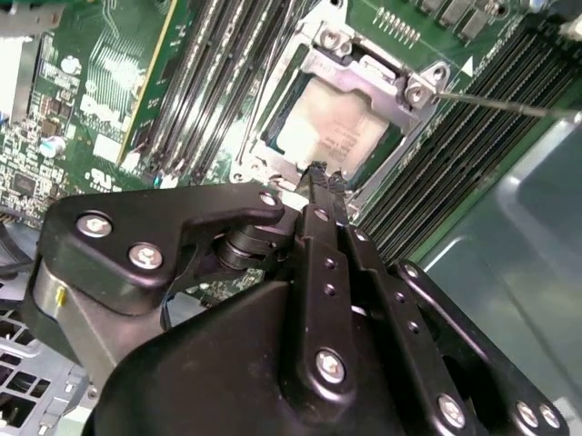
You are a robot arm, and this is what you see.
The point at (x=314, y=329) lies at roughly 3 in from the camera.
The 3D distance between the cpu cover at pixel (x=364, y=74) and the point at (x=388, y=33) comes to 1 in.
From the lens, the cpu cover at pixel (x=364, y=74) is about 6 in away.
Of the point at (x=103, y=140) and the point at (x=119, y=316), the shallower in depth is the point at (x=119, y=316).
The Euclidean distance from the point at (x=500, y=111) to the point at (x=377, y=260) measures 4 in.
